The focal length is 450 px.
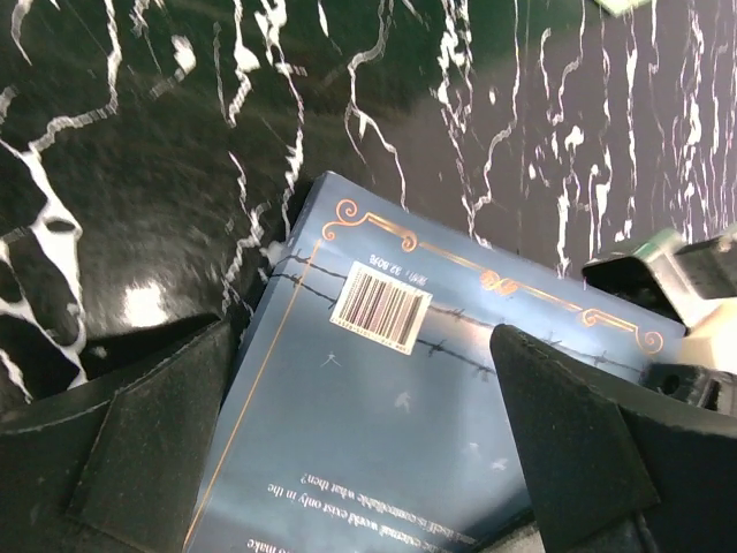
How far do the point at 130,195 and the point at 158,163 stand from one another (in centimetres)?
1.3

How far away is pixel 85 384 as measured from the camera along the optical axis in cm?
9.3

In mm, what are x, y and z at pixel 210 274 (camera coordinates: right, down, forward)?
(-54, -2, 150)

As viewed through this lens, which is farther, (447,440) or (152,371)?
(447,440)

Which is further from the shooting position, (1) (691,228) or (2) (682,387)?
(1) (691,228)

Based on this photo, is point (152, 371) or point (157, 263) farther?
point (157, 263)

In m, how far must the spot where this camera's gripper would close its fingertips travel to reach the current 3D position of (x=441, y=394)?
0.03

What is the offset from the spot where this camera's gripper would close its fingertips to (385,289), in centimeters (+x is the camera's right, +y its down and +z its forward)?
(0.7, -1.6, 0.2)

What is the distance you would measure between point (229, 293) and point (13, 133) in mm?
73

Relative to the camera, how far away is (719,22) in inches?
17.09

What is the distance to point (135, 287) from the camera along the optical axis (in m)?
0.14

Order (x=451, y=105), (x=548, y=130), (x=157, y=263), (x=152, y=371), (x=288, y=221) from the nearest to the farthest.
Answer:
(x=152, y=371) → (x=157, y=263) → (x=288, y=221) → (x=451, y=105) → (x=548, y=130)

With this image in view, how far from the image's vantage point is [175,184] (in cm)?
14.3

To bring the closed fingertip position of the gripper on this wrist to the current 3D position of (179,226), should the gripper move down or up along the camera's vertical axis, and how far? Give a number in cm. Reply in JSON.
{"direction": "up", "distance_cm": 3.7}

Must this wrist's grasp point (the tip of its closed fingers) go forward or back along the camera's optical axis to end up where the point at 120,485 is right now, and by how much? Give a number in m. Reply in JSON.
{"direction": "back", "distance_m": 0.066}

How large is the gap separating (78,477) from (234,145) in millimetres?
114

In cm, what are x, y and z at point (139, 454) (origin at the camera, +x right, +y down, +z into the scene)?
(-4.7, 3.5, 9.1)

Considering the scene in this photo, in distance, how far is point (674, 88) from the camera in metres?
0.37

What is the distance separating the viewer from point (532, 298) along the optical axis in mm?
162

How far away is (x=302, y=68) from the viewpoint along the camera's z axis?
170mm

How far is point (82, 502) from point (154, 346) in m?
0.07

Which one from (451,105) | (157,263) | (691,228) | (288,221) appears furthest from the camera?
(691,228)

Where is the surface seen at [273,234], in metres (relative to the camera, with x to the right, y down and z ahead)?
(-0.035, -0.017, 0.163)

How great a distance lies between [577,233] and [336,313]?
203mm

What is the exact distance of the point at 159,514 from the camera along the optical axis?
3.94 inches

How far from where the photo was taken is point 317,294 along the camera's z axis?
0.478 feet

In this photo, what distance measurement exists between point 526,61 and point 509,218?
0.09 meters
